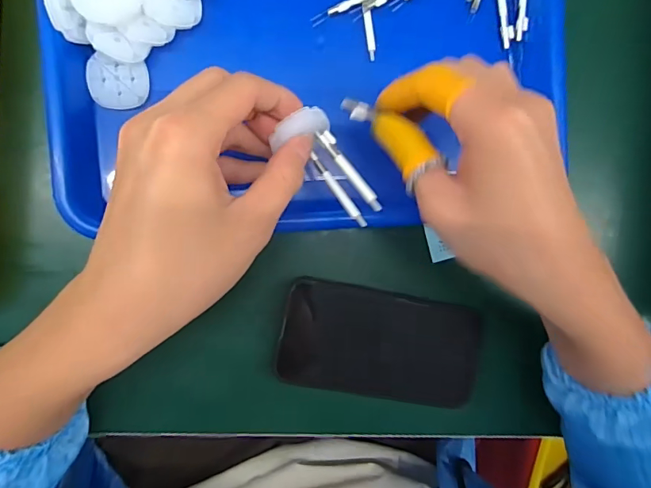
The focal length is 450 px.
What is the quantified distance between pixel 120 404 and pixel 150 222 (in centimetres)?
17.3

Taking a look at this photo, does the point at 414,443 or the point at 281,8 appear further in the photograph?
the point at 414,443

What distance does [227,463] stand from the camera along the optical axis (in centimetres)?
40.5

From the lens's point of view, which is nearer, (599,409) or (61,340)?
(61,340)

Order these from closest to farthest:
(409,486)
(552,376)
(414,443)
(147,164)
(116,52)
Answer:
1. (147,164)
2. (116,52)
3. (552,376)
4. (409,486)
5. (414,443)

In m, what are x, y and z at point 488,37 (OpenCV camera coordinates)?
(0.118, -0.149, 0.323)

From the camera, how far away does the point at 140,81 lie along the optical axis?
27.8 centimetres

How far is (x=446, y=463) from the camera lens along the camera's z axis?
0.380 meters

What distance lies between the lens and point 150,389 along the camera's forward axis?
309 millimetres

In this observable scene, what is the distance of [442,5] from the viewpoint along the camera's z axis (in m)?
0.313

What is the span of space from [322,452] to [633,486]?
242 millimetres

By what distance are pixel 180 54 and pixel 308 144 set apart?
11.4cm

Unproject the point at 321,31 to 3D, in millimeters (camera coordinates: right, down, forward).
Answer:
(-3, -143, 300)

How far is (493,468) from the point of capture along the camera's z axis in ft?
1.990

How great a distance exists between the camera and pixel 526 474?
536mm

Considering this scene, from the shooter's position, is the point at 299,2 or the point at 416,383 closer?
the point at 299,2

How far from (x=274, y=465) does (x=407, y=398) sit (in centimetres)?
15.6

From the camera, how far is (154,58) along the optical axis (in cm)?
27.9

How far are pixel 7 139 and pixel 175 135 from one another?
0.508 feet

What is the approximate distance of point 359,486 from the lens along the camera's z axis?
389 mm

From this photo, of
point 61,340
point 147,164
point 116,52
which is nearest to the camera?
point 147,164

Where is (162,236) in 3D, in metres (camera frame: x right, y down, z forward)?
(-0.071, -0.003, 0.193)

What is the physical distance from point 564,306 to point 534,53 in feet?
0.649
